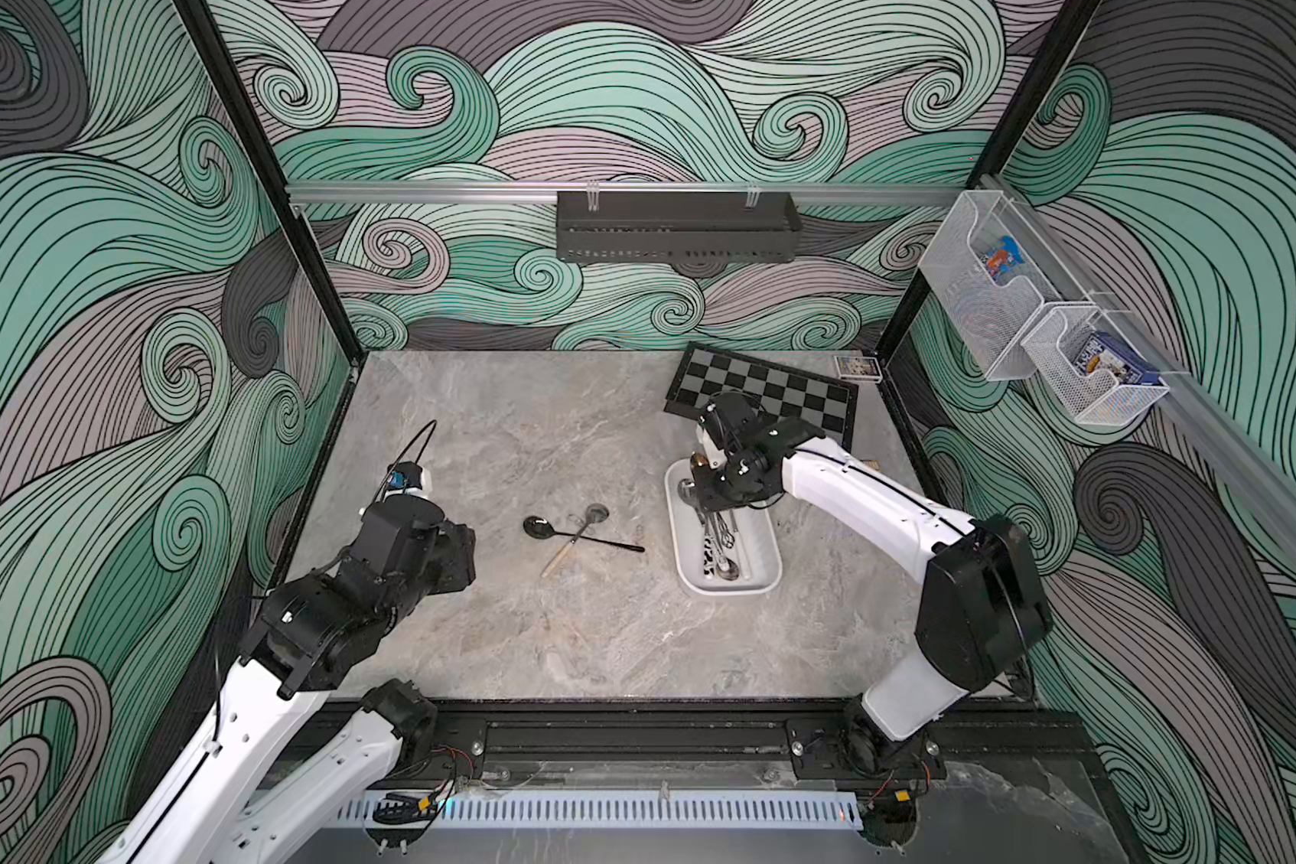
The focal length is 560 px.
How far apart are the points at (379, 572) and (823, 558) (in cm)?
73.9
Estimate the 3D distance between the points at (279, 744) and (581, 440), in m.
0.71
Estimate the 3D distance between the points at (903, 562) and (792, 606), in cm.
41.2
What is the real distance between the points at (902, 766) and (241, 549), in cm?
98.5
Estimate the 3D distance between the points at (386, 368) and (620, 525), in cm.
62.9
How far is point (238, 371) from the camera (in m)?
0.88
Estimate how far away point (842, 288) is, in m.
1.17
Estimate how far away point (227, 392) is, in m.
0.85
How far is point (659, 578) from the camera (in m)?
0.91
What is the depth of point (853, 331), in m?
1.25
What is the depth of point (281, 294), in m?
1.01
